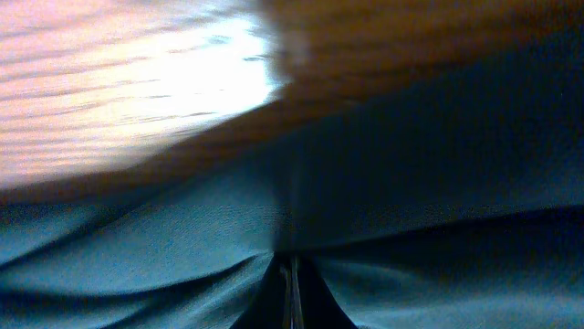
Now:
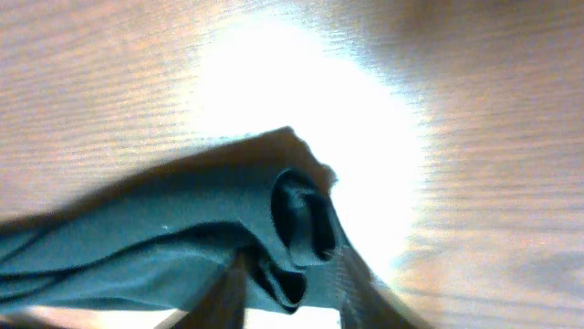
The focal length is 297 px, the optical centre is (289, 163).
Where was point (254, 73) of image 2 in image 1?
out of view
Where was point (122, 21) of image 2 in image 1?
out of view
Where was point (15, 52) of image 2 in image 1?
out of view
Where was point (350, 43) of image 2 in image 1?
out of view
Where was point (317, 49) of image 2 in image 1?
out of view
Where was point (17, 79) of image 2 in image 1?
out of view
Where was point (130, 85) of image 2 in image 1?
out of view
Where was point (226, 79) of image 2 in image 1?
out of view
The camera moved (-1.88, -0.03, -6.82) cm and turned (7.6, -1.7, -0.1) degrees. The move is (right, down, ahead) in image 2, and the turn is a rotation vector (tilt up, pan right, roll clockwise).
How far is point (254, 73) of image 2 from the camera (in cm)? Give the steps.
Match in image 1: out of view, so can't triangulate
Depth by eye ~ 12.1 cm
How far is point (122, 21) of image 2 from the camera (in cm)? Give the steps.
Match in image 1: out of view, so can't triangulate
Depth by eye ~ 11.7 cm
